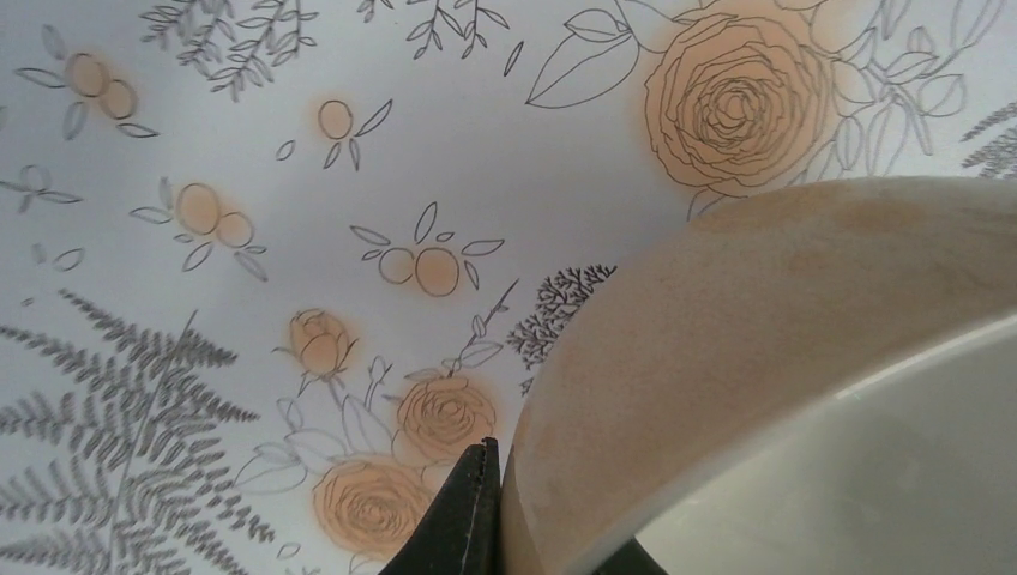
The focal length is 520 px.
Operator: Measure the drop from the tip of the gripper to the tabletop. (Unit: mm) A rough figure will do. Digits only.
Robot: 43
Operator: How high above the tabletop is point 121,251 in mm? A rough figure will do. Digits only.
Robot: 0
